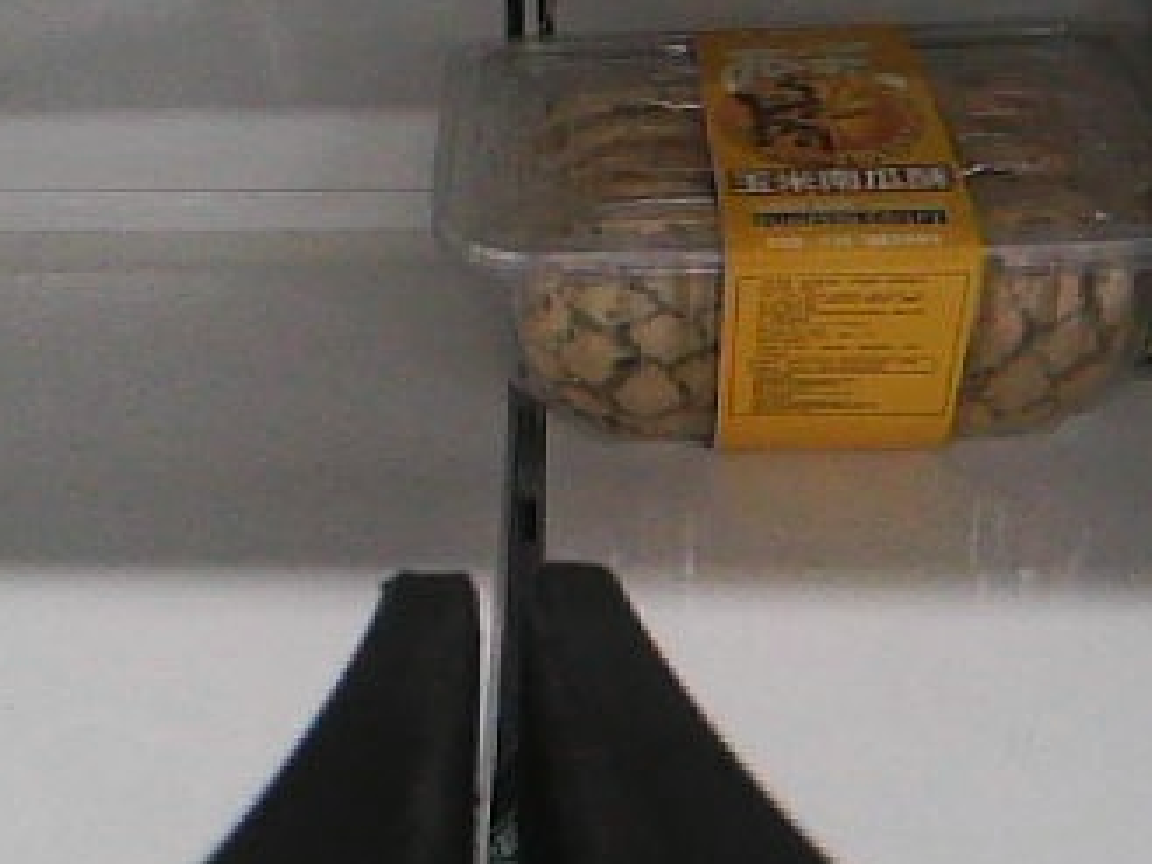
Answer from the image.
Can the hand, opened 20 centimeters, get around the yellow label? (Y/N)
Y
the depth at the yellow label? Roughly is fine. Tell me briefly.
The yellow label lies at roughly 49 centimeters from the camera.
